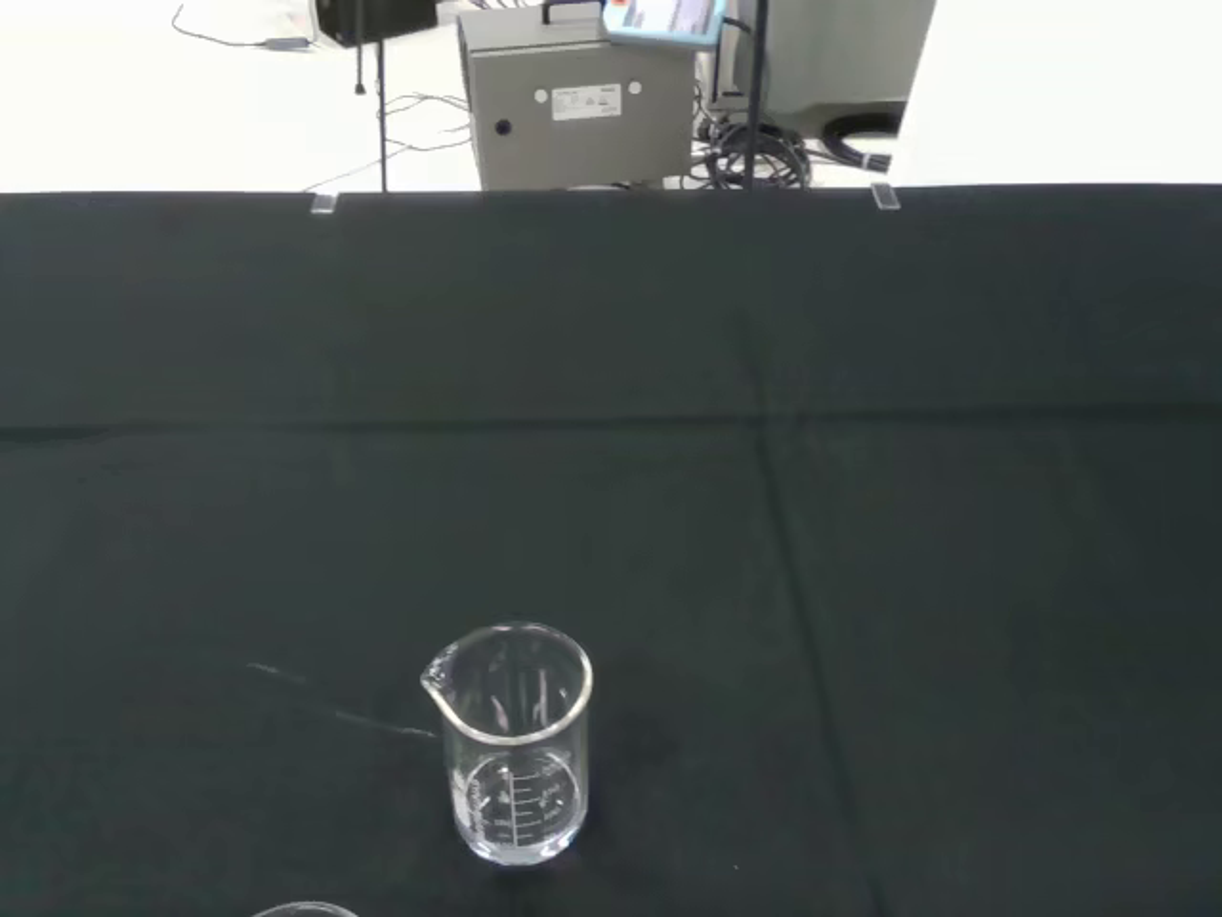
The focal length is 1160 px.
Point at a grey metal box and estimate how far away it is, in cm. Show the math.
Position in the image: (571, 119)
Opposite edges: (470, 100), (692, 93)
Span in pixels = √((692 − 470)² + (100 − 93)²) = 222 px
Physical span ≈ 38.4 cm
Distance from the camera = focal length × physical span / span in pixels = 1160 × 38.4 / 222 = 200.6 cm
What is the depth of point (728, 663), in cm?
63.8
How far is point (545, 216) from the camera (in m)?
1.017
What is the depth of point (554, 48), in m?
1.940
